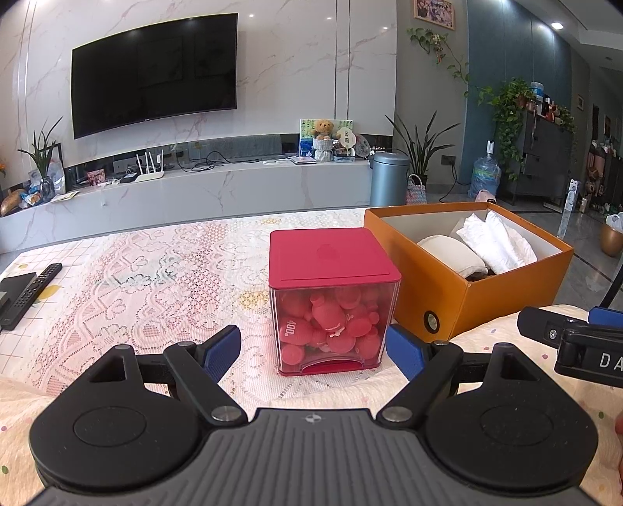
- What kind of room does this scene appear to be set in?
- It appears to be a living room.
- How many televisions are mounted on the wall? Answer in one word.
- One
- Please tell me the depth of the spot at (502, 288) as seen from the camera. Give it in meters.
- 0.27 meters
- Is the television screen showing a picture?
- No, the television screen is dark.
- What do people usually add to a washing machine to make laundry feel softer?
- Fabric softener
